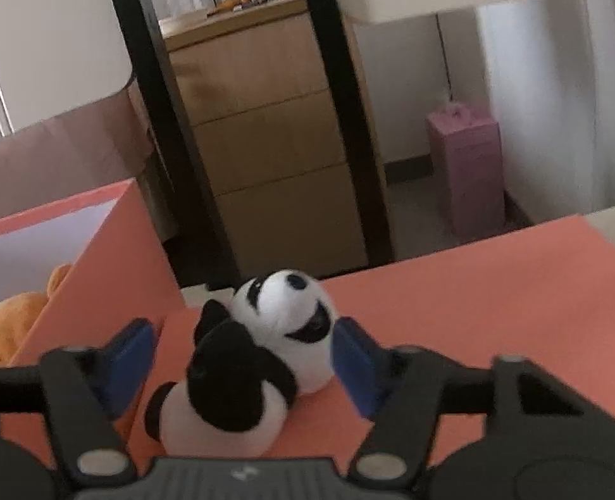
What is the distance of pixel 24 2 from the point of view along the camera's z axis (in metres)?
0.290

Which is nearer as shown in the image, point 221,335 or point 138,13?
point 221,335

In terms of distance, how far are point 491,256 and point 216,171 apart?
633mm

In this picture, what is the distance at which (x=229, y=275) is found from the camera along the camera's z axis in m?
0.400

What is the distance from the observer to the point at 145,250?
313 millimetres

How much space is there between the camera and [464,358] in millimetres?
219

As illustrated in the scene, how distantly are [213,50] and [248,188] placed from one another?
260 mm

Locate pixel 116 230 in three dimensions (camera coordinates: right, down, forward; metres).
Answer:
(-0.117, -0.011, 0.274)

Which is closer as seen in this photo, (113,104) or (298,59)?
(298,59)

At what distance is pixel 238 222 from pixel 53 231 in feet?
1.824

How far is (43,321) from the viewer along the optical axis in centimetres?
17.9

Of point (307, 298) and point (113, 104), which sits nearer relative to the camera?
point (307, 298)

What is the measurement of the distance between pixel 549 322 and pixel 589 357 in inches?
1.29

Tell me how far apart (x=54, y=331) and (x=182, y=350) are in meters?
0.103

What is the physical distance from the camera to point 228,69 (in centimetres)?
74.2

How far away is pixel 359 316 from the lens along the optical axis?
26.6 centimetres

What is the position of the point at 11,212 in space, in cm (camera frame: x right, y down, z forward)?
(-38.4, -4.5, 53.0)

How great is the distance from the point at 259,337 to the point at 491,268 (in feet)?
0.502

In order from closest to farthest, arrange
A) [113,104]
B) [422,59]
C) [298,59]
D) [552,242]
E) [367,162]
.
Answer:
[552,242] < [367,162] < [298,59] < [113,104] < [422,59]

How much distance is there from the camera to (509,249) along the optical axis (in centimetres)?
28.4

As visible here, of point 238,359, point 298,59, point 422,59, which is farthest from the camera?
point 422,59

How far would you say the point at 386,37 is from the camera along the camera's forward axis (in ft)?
3.672

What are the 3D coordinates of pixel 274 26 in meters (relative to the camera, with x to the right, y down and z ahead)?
(-0.045, -0.363, 0.712)
